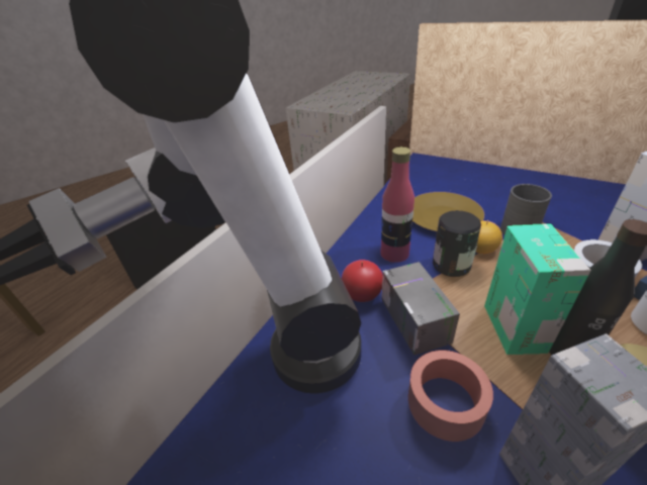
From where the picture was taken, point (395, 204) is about 653 mm away.
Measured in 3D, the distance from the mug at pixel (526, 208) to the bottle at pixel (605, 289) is 308 mm.
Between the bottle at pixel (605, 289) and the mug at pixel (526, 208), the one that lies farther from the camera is the mug.
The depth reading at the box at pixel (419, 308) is 536 mm.
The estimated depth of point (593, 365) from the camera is 305 mm.
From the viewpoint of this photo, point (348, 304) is 442 mm away.
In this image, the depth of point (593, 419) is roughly 289 mm.
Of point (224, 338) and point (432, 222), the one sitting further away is point (432, 222).
